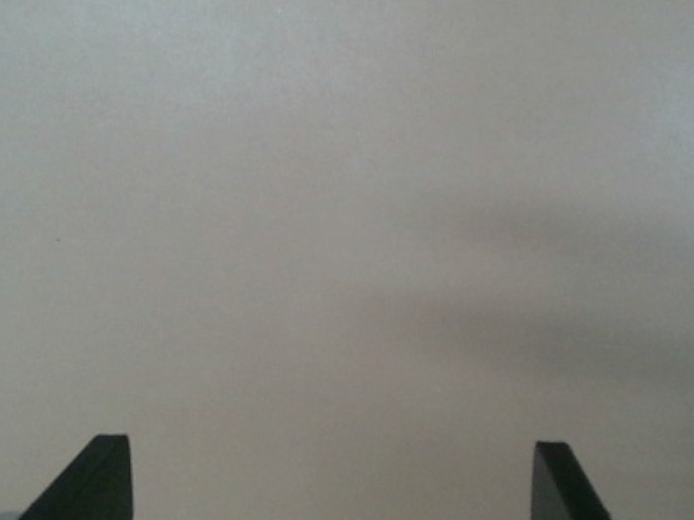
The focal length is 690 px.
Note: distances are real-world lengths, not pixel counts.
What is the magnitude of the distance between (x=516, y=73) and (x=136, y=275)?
14.31 inches

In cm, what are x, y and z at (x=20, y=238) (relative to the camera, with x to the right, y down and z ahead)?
(-28.1, -1.9, 59.7)

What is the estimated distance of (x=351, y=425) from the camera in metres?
0.616

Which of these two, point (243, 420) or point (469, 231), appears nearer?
point (469, 231)

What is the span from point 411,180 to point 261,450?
10.90 inches

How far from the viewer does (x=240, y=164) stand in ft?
1.874

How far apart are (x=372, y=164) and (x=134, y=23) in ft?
0.738

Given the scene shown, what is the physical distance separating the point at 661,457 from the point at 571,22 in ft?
1.271

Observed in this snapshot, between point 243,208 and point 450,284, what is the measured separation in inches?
7.33

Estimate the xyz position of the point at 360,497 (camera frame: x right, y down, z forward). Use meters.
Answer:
(0.013, 0.215, 0.631)

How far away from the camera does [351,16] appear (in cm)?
53.9

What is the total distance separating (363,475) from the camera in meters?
0.626

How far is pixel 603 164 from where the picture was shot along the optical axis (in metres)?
0.552

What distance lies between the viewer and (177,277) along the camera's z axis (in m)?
0.596

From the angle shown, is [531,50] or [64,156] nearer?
[531,50]

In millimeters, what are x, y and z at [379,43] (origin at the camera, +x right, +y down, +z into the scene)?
(26, -175, 542)

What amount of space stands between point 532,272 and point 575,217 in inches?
2.28

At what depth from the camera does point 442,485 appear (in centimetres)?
62.3

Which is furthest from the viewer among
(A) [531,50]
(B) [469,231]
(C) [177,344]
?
(C) [177,344]

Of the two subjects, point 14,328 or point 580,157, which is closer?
point 580,157

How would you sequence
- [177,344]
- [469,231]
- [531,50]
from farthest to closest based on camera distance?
[177,344]
[469,231]
[531,50]

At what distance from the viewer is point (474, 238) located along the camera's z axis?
0.572 m

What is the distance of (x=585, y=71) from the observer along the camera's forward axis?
0.537m
